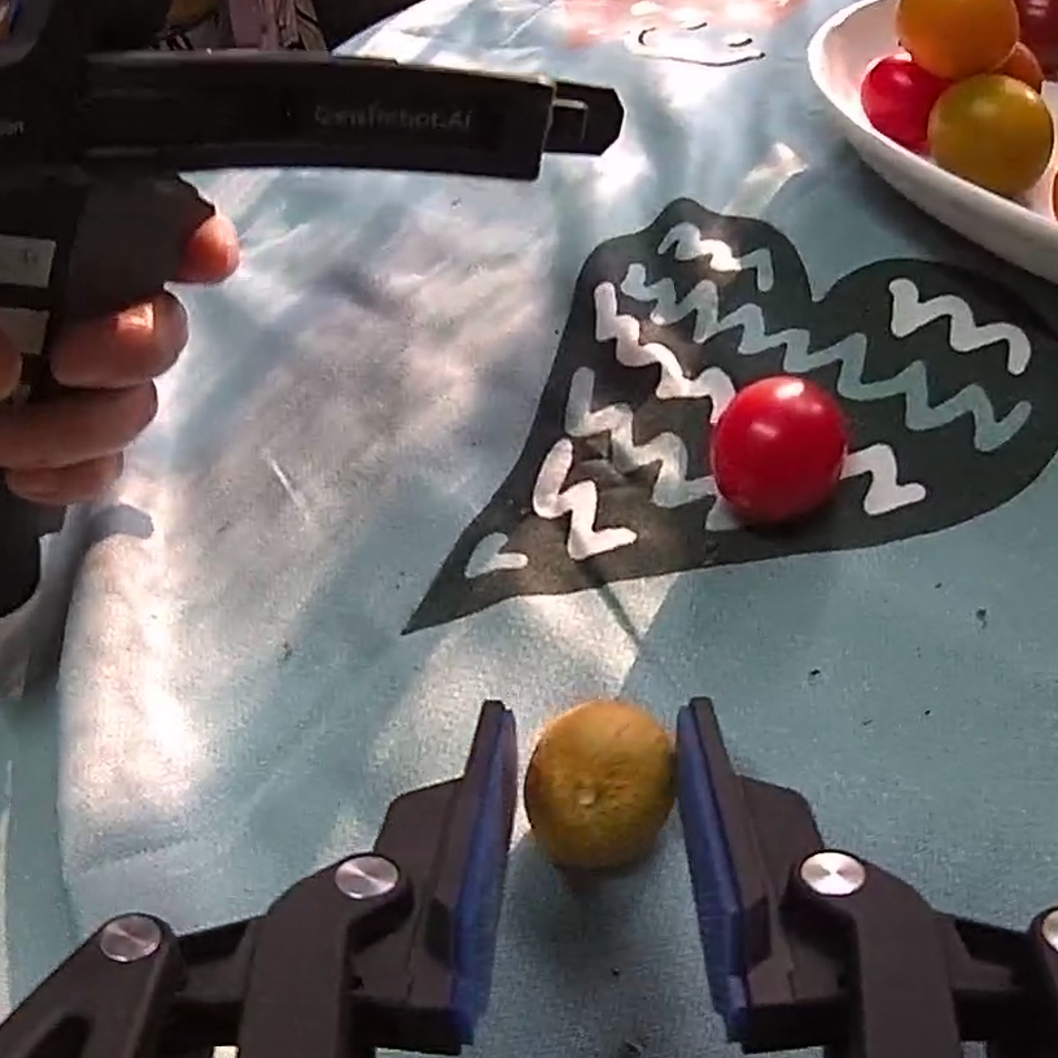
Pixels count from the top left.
Prompt: I'm curious how wide the red tomato at pixel (779, 441) is. Roughly is fine.
Response: 28 mm.

Prompt: Between the red tomato at pixel (779, 441) and the yellow fruit at pixel (599, 779), which is nearer the lens?
Response: The yellow fruit.

